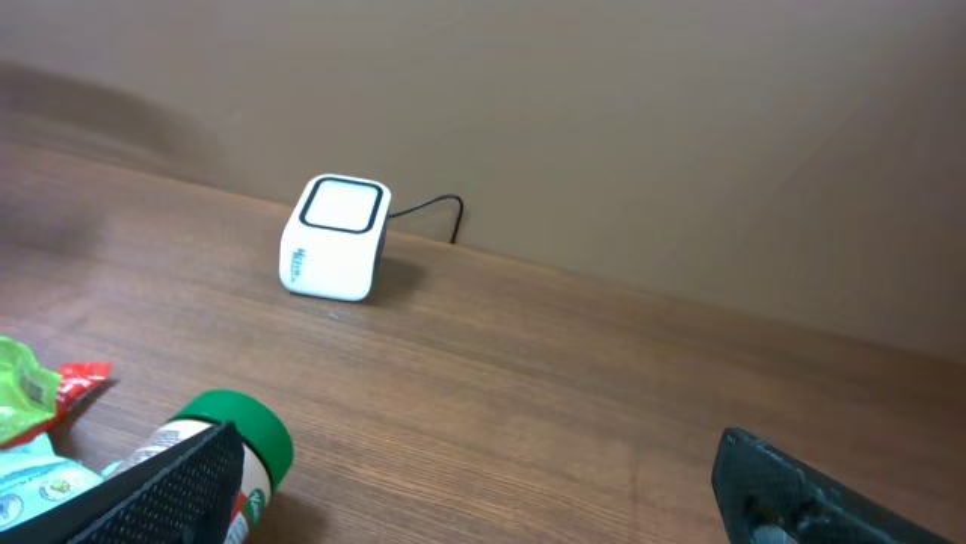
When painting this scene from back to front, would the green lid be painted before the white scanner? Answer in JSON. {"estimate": "no"}
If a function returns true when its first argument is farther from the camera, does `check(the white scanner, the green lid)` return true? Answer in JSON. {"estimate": "yes"}
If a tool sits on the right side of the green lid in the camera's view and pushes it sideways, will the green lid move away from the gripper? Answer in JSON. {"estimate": "yes"}
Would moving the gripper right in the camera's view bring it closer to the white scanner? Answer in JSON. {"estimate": "no"}
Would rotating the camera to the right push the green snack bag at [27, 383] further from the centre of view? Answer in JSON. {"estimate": "yes"}
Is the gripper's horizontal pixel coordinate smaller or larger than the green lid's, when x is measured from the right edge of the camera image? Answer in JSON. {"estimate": "smaller"}
